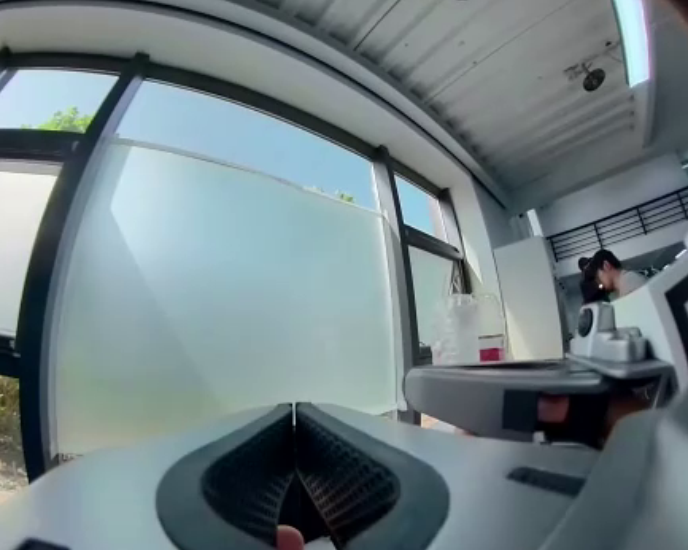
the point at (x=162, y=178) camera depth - 77.9cm.
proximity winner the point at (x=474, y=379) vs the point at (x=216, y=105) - The point at (x=474, y=379).
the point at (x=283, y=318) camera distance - 98.5cm.
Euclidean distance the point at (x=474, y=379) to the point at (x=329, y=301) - 106.8cm.
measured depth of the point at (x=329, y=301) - 116.2cm.
